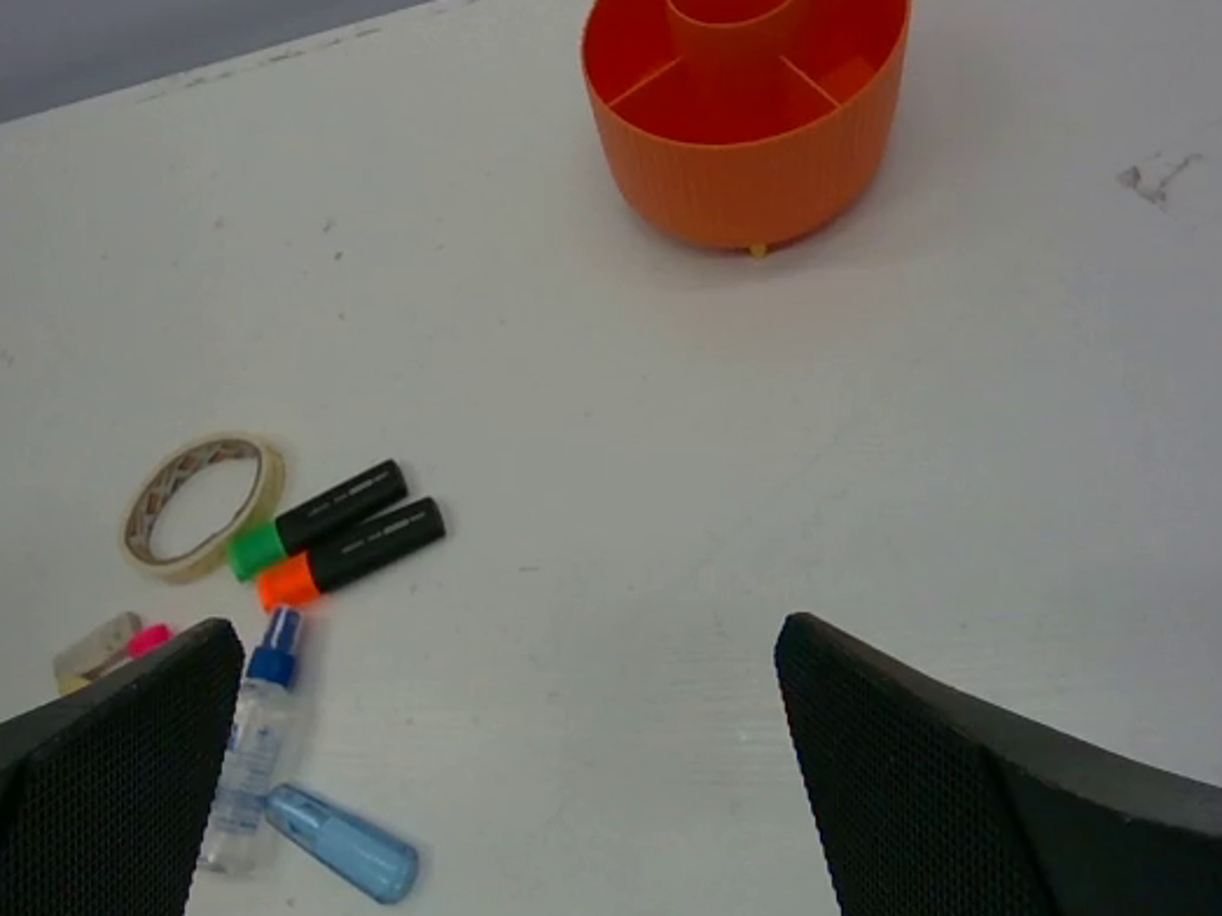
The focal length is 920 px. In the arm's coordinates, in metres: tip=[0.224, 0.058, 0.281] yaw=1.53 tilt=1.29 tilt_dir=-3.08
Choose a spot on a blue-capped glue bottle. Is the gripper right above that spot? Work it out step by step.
Blue-capped glue bottle: pixel (234, 840)
Where the gripper would land: (736, 785)
Offset right in the image ≈ -0.246 m
Offset up in the image ≈ -0.019 m
Image right, in the arm's axes = (cos(yaw), sin(yaw)) = (cos(1.53), sin(1.53)) = (0.041, 0.999)
Image up, in the arm's axes = (-sin(yaw), cos(yaw)) = (-0.999, 0.041)
Move = offset right * image right + offset up * image up = -0.246 * (0.041, 0.999) + (-0.019) * (-0.999, 0.041) = (0.009, -0.247) m
Target = tip + move = (0.224, 0.058) + (0.009, -0.247) = (0.233, -0.189) m
Length of the move = sqrt(0.009^2 + (-0.247)^2) = 0.247 m
Lined up (within 0.02 m)? 0.247 >= 0.02, so no
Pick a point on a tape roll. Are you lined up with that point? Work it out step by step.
Tape roll: pixel (195, 456)
Where the gripper would land: (736, 785)
Offset right in the image ≈ -0.297 m
Offset up in the image ≈ 0.196 m
Image right, in the arm's axes = (cos(yaw), sin(yaw)) = (cos(1.53), sin(1.53)) = (0.041, 0.999)
Image up, in the arm's axes = (-sin(yaw), cos(yaw)) = (-0.999, 0.041)
Move = offset right * image right + offset up * image up = -0.297 * (0.041, 0.999) + 0.196 * (-0.999, 0.041) = (-0.208, -0.289) m
Target = tip + move = (0.224, 0.058) + (-0.208, -0.289) = (0.016, -0.231) m
Length of the move = sqrt((-0.208)^2 + (-0.289)^2) = 0.356 m
Lined up (within 0.02 m)? 0.356 >= 0.02, so no
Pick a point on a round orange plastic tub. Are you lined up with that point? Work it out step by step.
Round orange plastic tub: pixel (739, 47)
Where the gripper would land: (736, 785)
Offset right in the image ≈ 0.043 m
Offset up in the image ≈ 0.295 m
Image right, in the arm's axes = (cos(yaw), sin(yaw)) = (cos(1.53), sin(1.53)) = (0.041, 0.999)
Image up, in the arm's axes = (-sin(yaw), cos(yaw)) = (-0.999, 0.041)
Move = offset right * image right + offset up * image up = 0.043 * (0.041, 0.999) + 0.295 * (-0.999, 0.041) = (-0.293, 0.055) m
Target = tip + move = (0.224, 0.058) + (-0.293, 0.055) = (-0.069, 0.113) m
Length of the move = sqrt((-0.293)^2 + 0.055^2) = 0.298 m
Lined up (within 0.02 m)? 0.298 >= 0.02, so no
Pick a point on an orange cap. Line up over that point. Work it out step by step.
Orange cap: pixel (288, 583)
Where the gripper would land: (736, 785)
Offset right in the image ≈ -0.219 m
Offset up in the image ≈ 0.107 m
Image right, in the arm's axes = (cos(yaw), sin(yaw)) = (cos(1.53), sin(1.53)) = (0.041, 0.999)
Image up, in the arm's axes = (-sin(yaw), cos(yaw)) = (-0.999, 0.041)
Move = offset right * image right + offset up * image up = -0.219 * (0.041, 0.999) + 0.107 * (-0.999, 0.041) = (-0.116, -0.214) m
Target = tip + move = (0.224, 0.058) + (-0.116, -0.214) = (0.108, -0.156) m
Length of the move = sqrt((-0.116)^2 + (-0.214)^2) = 0.243 m
Lined up already (within 0.02 m)? 0.243 >= 0.02, so no
